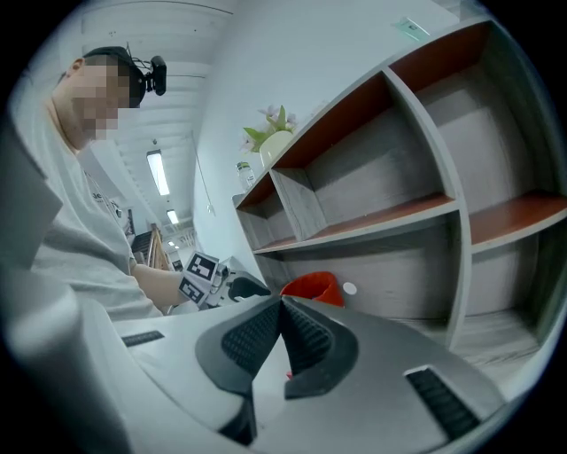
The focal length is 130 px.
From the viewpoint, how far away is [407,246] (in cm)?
24.8

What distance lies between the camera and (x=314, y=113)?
316mm

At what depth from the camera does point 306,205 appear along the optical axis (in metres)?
0.375

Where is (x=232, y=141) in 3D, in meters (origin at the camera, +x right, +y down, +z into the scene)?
(-0.310, -0.523, 0.712)

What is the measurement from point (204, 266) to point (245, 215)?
37.7 cm

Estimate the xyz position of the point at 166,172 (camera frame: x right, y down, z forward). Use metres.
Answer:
(-2.222, -1.039, 1.980)

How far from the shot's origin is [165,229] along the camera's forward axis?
11.732 feet

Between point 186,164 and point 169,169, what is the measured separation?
341mm

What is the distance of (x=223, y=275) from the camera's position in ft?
0.899

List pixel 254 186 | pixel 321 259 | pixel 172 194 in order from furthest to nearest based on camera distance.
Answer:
pixel 172 194 → pixel 321 259 → pixel 254 186

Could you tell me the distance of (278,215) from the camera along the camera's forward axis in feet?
1.893

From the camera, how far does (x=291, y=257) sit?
1.984 ft

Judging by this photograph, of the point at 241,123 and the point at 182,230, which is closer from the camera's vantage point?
the point at 241,123

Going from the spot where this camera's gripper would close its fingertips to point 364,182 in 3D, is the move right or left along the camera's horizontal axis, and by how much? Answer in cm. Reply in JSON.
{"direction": "right", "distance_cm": 20.7}

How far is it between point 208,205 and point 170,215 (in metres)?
2.769

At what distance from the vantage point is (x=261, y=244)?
1.991ft

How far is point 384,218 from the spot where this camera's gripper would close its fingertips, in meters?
0.209

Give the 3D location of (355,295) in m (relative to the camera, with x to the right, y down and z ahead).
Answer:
(0.246, 0.235, 0.394)

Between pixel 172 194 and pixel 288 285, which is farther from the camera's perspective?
pixel 172 194

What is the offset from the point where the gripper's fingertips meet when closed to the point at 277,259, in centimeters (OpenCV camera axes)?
(-2.0, 10.6, 53.2)

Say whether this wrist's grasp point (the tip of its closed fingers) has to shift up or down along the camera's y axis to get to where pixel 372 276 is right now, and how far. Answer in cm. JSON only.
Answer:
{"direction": "down", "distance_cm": 9.1}

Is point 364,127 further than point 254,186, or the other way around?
point 254,186

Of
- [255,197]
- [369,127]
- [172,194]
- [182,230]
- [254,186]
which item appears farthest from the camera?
[182,230]

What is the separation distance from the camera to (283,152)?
0.285 metres

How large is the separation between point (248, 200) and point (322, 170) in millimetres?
320

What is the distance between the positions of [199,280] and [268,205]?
448 millimetres

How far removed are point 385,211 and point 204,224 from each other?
264.7 cm
